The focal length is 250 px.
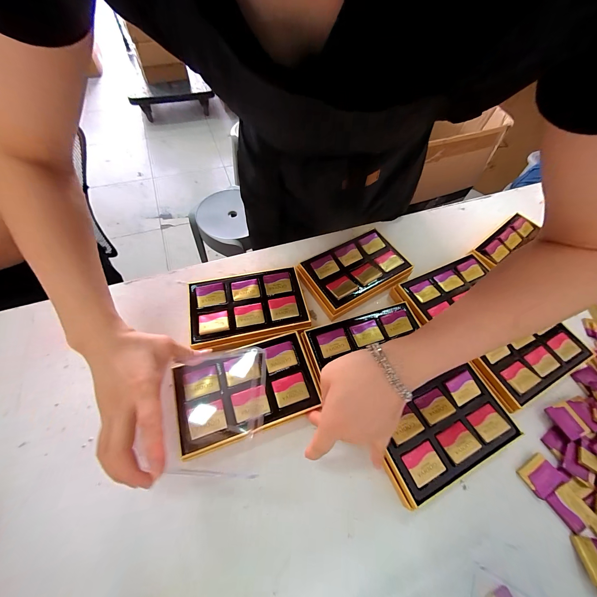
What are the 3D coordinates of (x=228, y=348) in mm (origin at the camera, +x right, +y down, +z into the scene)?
(-91, 64, 326)

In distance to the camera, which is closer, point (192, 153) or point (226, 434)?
point (226, 434)

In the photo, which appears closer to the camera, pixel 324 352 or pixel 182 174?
pixel 324 352

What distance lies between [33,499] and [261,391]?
25.7 centimetres

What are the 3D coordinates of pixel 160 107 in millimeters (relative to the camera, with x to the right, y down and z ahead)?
(-1125, -1560, 2063)

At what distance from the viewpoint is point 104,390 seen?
251mm

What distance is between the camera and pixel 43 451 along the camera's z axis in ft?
0.939

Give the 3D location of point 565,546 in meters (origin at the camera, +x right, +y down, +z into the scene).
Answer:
(0.289, 0.269, 0.274)

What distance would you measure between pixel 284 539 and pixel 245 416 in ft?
0.421

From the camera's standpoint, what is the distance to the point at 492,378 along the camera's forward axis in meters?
0.334

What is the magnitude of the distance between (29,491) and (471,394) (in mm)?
514

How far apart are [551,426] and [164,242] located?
163.7cm

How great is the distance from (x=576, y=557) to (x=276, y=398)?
1.184 ft

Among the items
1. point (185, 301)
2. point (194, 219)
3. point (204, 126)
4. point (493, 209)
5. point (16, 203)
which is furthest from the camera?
point (204, 126)

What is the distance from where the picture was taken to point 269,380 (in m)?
0.311

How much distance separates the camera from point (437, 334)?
0.255 meters

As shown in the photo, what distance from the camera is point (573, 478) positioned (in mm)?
303

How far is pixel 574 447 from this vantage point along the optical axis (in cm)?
31.4

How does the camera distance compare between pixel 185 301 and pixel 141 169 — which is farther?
pixel 141 169

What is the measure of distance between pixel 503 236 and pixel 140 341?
60.4 cm

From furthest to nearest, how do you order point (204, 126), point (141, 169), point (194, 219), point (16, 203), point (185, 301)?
1. point (204, 126)
2. point (141, 169)
3. point (194, 219)
4. point (185, 301)
5. point (16, 203)

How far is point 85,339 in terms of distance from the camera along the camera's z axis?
0.844 feet

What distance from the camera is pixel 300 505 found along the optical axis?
0.280m
